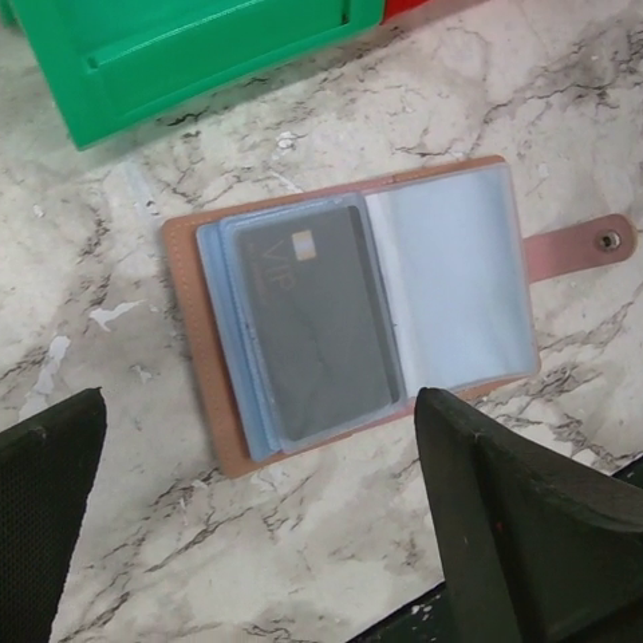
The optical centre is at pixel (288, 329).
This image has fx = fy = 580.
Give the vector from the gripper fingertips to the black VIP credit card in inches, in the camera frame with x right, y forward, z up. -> 0.6, 3.2, 1.8
